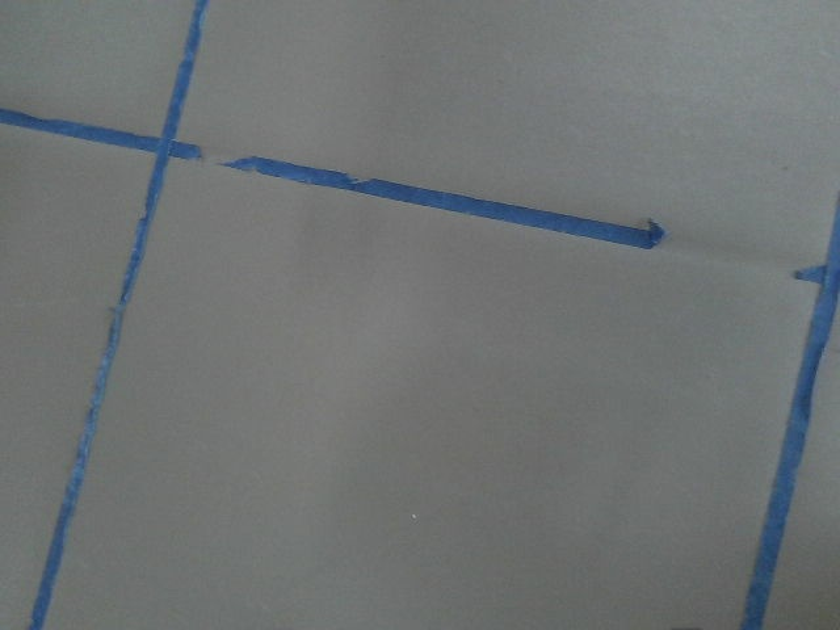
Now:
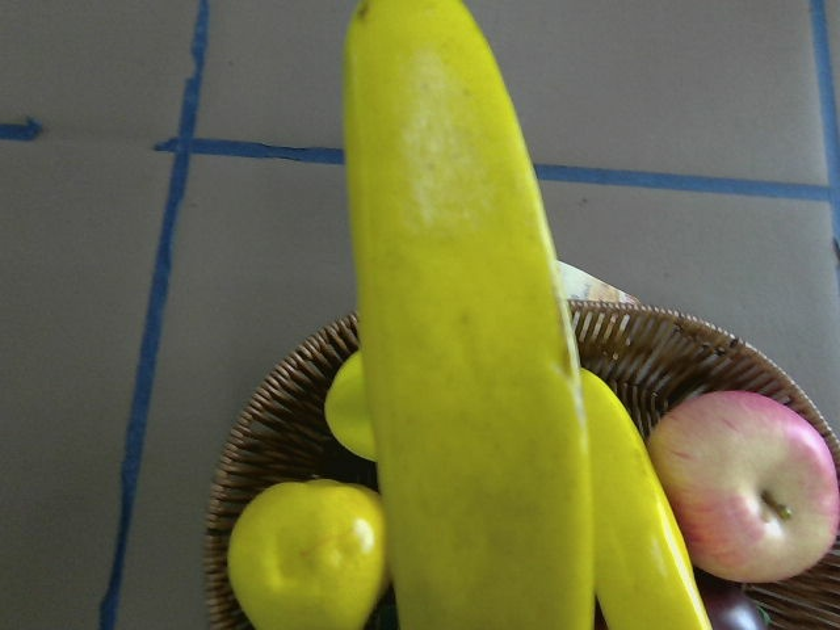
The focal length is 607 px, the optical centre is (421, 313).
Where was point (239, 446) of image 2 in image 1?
out of view
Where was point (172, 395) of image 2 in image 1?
[799, 566]
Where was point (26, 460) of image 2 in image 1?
[636, 599]
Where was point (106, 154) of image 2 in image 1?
[733, 271]
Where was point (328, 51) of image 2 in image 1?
out of view
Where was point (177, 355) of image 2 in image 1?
[808, 521]
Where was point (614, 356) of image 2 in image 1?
out of view
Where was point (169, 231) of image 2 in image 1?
[806, 376]
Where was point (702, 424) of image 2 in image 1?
out of view
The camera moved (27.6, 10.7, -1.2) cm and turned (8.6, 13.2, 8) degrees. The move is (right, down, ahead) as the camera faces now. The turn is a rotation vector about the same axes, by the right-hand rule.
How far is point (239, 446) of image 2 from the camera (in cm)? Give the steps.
In image 1: out of view, so can't triangulate
Depth by eye ≈ 28.8 cm
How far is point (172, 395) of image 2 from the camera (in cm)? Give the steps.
In image 1: (799, 566)
Lens distortion: small
Corrected for the turn = (799, 566) rotated by (-8.6, -13.2, -8) degrees = (679, 599)
Disparity in x = 679 - 172 = 507 px
Pixels from centre = 679 - 421 = 258 px
Depth = (focal length × move right - pixels from centre × move ahead) / disparity = (607 × 27.6 - 258 × (-1.2)) / 507 = (16753.2 - (-309.6)) / 507 = 17062.8 / 507 = 33.7 cm
